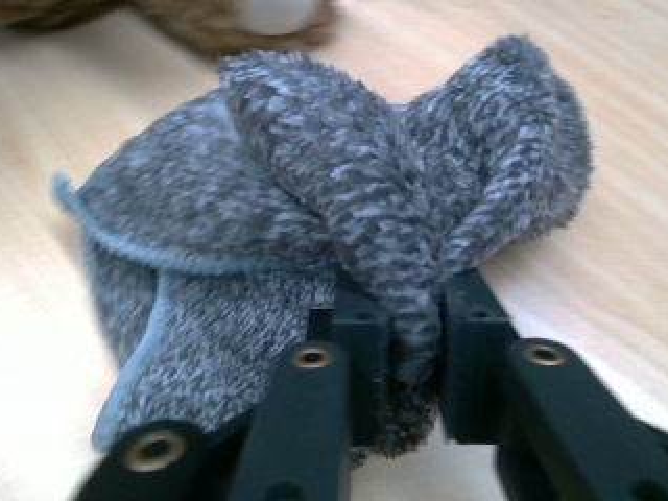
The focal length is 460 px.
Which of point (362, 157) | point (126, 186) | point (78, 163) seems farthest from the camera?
point (78, 163)

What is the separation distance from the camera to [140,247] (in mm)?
129

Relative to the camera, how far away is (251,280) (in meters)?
0.115

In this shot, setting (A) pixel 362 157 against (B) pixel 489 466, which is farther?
(B) pixel 489 466

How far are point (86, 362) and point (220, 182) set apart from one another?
3.09 inches

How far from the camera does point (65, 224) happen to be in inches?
6.80

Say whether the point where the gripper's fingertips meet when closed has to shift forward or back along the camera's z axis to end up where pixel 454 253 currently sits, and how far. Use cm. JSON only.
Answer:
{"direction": "back", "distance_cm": 2.0}

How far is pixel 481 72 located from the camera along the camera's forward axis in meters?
0.123

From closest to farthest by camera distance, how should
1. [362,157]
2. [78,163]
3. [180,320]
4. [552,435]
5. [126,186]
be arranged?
[552,435] < [362,157] < [180,320] < [126,186] < [78,163]

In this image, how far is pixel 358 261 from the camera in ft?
0.280

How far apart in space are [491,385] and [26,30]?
0.265 meters

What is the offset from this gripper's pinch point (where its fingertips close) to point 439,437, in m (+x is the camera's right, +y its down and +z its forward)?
(0.017, 0.052, 0.027)

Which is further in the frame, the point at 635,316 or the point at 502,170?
the point at 635,316

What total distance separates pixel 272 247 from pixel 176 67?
0.510 feet

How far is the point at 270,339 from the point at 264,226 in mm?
26

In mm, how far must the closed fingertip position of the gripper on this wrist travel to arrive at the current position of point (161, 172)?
73

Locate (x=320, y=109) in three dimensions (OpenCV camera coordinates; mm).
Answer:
(-3, -30, 97)

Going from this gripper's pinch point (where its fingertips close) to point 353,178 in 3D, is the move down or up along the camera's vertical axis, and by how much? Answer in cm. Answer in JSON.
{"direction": "up", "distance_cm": 2.1}

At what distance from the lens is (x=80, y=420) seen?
0.139 m

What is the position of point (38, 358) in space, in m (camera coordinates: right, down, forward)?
(-0.093, 0.034, 0.147)

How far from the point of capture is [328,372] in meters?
0.065

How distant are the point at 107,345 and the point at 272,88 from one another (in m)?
0.098

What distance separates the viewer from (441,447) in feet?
0.457

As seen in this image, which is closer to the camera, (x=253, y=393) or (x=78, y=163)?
(x=253, y=393)

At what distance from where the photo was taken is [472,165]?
0.372 feet

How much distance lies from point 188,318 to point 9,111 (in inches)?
5.93

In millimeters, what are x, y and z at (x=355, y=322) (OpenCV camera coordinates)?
(4, 12, 75)
